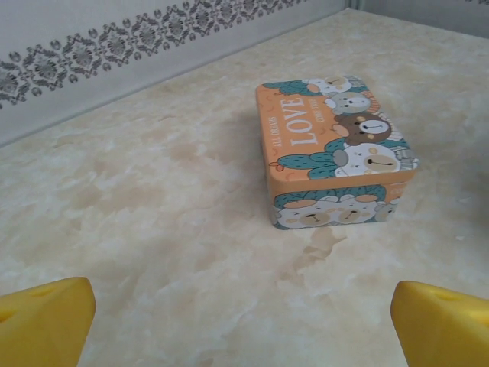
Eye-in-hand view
How far do I shift left or right to line up with the box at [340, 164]? Answer in a sentence. -> The left-right offset of the box with respect to the end effector is 85 millimeters right.
Guess how far the box is from the lens. Answer in a sentence. -> The camera's distance to the box comes out to 260 millimeters.
